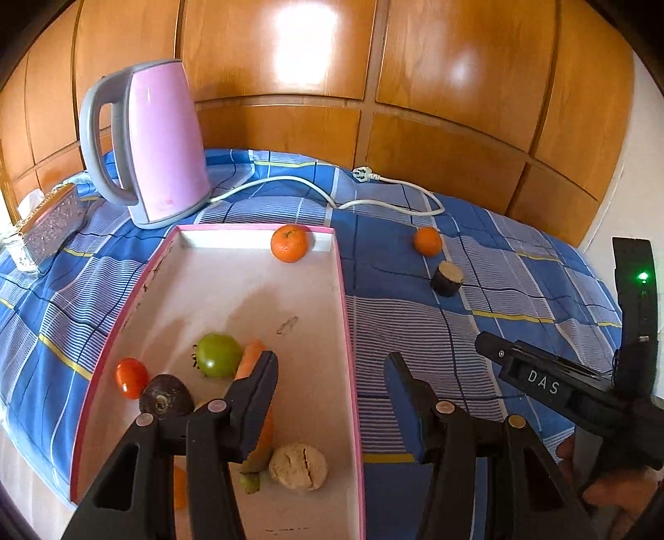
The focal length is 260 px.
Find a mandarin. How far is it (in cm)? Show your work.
Position in the image: (289, 243)
Opposite edges: (270, 243), (308, 243)
Apparent size = 308 - 270 = 38 px
Actual size ≈ 3.7 cm
Distance from the camera = focal length · actual size / apparent size = 260 · 3.7 / 38 = 25.3 cm
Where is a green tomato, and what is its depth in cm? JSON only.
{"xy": [219, 354], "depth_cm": 15.2}
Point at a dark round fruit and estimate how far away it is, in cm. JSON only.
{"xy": [166, 400], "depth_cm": 12.5}
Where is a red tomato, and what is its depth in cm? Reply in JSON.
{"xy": [132, 377], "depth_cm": 12.9}
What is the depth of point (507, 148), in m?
0.379
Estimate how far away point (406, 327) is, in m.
0.227
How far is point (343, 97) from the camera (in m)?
0.365
